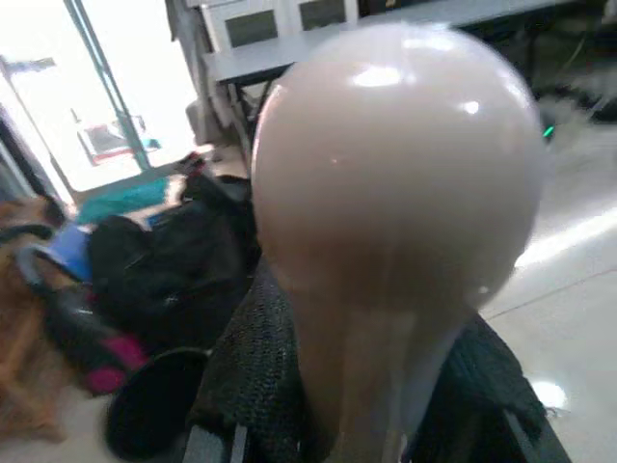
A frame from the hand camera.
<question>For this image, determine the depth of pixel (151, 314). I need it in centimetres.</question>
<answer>Pixel (151, 314) sits about 100.1 cm away.</answer>
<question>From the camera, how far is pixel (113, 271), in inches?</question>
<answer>Roughly 40.8 in.</answer>
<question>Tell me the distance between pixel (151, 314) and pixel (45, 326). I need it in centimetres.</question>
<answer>~28.5 cm</answer>
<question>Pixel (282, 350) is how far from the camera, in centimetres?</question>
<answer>Maybe 5.9 cm.</answer>
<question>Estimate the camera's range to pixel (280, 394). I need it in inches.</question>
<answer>Roughly 2.2 in.</answer>
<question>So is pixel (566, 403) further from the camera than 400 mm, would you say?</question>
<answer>Yes</answer>
